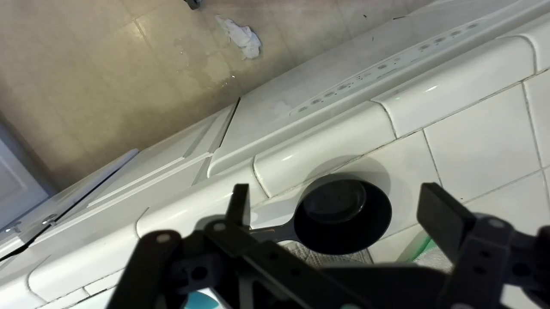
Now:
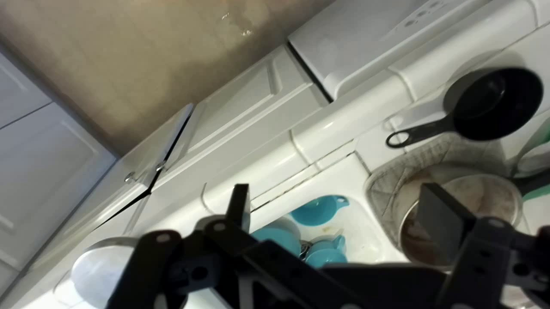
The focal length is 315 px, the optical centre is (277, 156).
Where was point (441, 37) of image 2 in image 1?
[306, 133]
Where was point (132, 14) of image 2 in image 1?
[92, 55]
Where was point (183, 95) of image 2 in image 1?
[134, 139]
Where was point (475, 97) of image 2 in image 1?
[337, 200]
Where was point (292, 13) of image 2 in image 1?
[252, 75]
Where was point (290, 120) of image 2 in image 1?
[162, 194]
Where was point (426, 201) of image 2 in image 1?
on the gripper
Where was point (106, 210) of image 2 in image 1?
out of view
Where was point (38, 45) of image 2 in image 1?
out of view
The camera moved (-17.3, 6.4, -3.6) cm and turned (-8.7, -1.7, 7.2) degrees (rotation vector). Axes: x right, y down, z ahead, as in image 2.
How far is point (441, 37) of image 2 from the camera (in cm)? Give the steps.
Same point in image 1: (306, 133)
Lens distortion: small
Corrected for the turn = (306, 133) rotated by (8.7, 1.7, -7.2) degrees = (310, 80)
Parallax in x = 310 - 441 = -131 px
Pixels from centre = 310 - 277 = 33 px
Depth = (focal length · move right - pixels from centre · move ahead) / parallax = (315 · (-17.3) - 33 · (-3.6)) / (-131) = (-5449.5 - (-118.8)) / (-131) = -5330.7 / (-131) = 40.7 cm
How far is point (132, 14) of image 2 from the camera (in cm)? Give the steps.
Same point in image 1: (92, 55)
Lens distortion: small
Corrected for the turn = (92, 55) rotated by (8.7, 1.7, -7.2) degrees = (80, 27)
Parallax in x = 80 - 132 = -52 px
Pixels from centre = 80 - 277 = -197 px
Depth = (focal length · move right - pixels from centre · move ahead) / parallax = (315 · (-17.3) - (-197) · (-3.6)) / (-52) = (-5449.5 - 709.2) / (-52) = -6158.7 / (-52) = 118.4 cm
